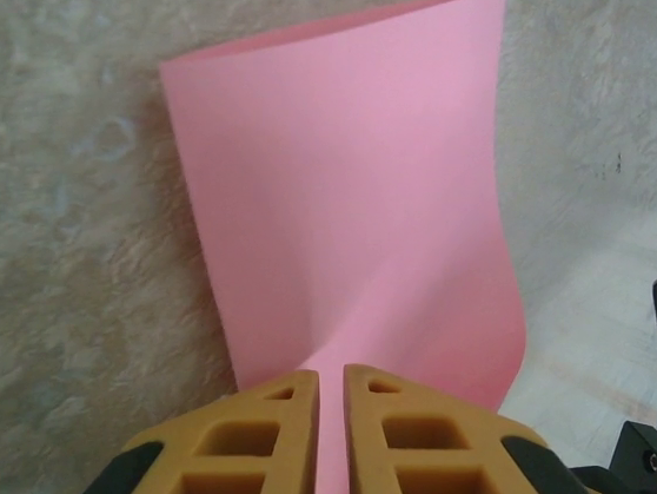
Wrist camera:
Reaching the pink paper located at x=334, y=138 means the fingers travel 0 centimeters right, 5 centimeters up and 2 centimeters forward.
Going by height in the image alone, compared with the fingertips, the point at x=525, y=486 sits lower.
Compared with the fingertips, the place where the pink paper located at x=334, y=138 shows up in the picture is higher.
